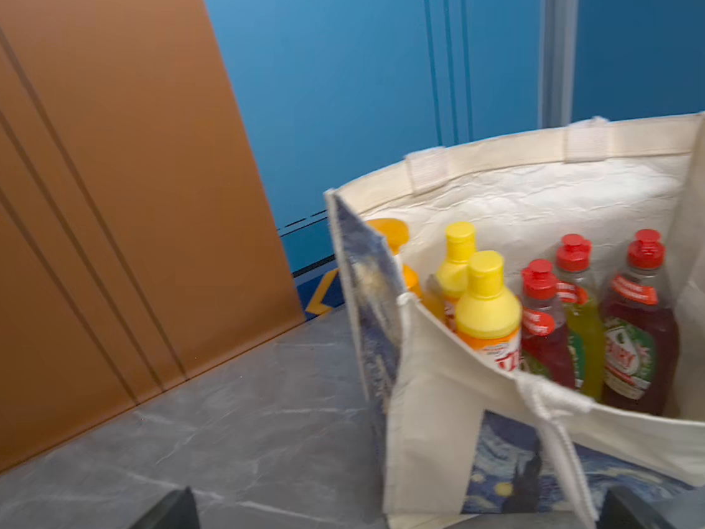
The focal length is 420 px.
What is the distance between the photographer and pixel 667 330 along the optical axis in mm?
349

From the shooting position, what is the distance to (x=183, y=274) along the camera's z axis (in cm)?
63.2

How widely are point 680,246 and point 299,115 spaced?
0.498 m

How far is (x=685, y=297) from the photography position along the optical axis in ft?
1.131

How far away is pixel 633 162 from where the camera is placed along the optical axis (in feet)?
1.119

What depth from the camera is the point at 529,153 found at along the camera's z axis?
38.3cm

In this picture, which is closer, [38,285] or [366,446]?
[366,446]

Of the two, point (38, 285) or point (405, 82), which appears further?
point (405, 82)

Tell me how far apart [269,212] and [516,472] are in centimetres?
48.6

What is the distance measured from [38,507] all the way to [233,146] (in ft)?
1.536

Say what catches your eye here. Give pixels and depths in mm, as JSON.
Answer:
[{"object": "loop handle", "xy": [557, 444], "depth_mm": 201}]

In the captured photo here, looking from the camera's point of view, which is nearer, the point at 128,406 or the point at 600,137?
the point at 600,137

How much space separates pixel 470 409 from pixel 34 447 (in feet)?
2.106

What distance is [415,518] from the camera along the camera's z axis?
0.400 meters

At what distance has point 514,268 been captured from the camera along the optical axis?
0.435 metres

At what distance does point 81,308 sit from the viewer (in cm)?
59.2

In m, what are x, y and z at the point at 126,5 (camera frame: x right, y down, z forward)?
(-0.244, -0.266, 0.500)

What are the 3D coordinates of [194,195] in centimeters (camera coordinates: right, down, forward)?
(-20.9, -8.7, 60.0)
